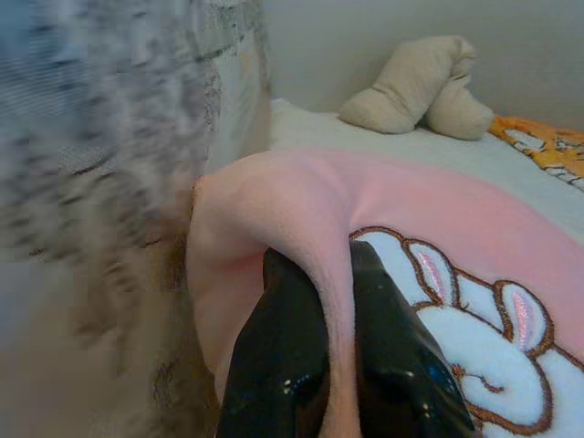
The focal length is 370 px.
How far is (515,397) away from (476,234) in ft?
0.21

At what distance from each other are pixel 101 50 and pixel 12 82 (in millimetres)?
64

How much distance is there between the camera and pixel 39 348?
12.6 cm

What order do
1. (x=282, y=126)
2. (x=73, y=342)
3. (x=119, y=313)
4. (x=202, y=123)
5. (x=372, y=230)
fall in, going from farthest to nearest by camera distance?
(x=282, y=126) > (x=202, y=123) > (x=119, y=313) > (x=73, y=342) > (x=372, y=230)

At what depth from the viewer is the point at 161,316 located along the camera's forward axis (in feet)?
0.73

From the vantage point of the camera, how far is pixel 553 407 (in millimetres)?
81

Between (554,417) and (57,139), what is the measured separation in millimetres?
170

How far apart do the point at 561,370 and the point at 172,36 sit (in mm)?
291

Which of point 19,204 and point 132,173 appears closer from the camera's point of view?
point 19,204

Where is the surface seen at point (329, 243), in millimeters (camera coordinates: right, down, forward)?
(7, 5, 71)

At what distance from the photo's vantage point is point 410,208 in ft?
0.42

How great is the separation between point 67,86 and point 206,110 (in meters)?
0.22

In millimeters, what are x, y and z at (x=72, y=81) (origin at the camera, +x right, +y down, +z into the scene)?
(-88, -54, 145)

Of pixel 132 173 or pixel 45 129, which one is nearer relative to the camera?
pixel 45 129

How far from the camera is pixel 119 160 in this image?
180mm

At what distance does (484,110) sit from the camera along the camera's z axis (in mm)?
1104

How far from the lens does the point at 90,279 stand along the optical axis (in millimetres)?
154

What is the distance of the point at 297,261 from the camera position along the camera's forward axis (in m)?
0.07

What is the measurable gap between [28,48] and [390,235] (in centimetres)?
13.4

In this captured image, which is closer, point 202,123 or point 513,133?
point 202,123

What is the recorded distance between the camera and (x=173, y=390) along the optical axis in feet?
0.78

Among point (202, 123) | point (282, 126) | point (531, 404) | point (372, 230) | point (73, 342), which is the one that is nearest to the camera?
point (531, 404)

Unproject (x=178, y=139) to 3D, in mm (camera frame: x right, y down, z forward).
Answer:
(-84, -58, 266)
